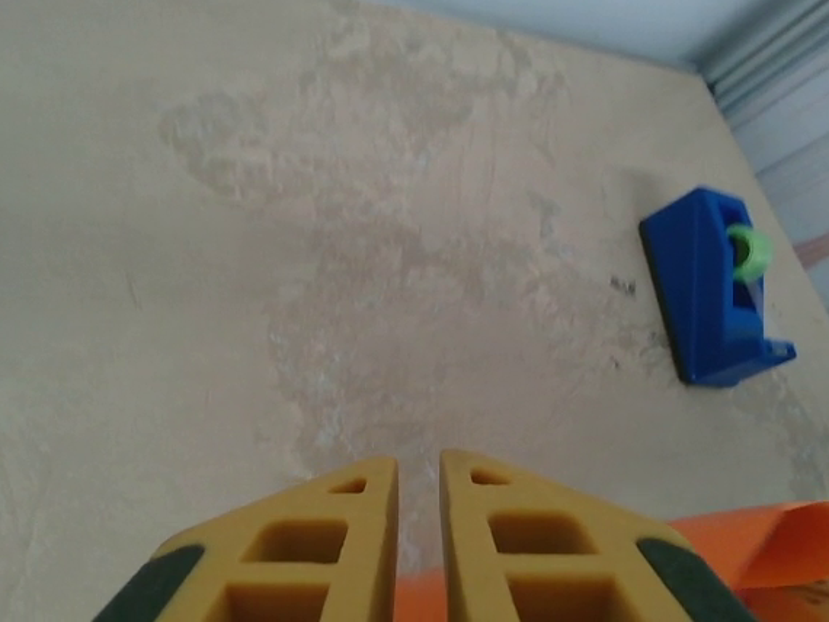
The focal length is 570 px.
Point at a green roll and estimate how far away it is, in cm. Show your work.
Location: (754, 247)
Edge pixels: (748, 225), (755, 280)
Apparent span = sqrt((755 - 748)**2 + (280 - 225)**2) = 55 px
True span ~ 4.4 cm
Distance = focal length * true span / apparent span = 570 * 4.4 / 55 = 45.6 cm
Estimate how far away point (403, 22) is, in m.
0.473
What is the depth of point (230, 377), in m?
0.284
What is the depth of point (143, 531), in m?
0.239
